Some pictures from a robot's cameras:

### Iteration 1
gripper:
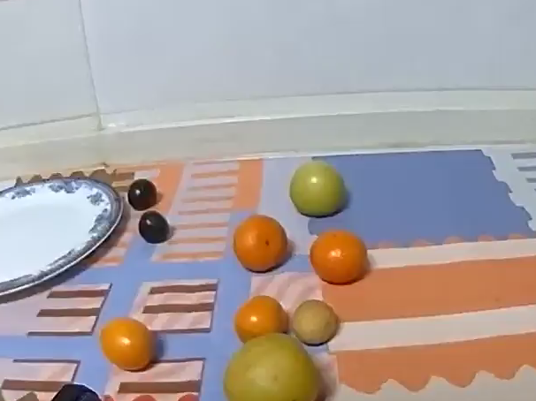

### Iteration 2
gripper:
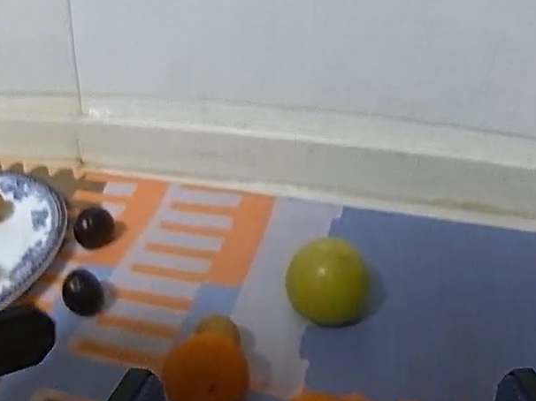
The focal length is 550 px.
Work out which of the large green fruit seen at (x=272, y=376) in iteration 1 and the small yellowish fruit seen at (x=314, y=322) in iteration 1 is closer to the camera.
the large green fruit

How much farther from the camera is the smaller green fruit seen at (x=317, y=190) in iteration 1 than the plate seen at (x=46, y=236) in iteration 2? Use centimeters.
12.0 cm

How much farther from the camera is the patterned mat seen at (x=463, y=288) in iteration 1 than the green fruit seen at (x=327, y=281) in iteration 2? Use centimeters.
9.3 cm

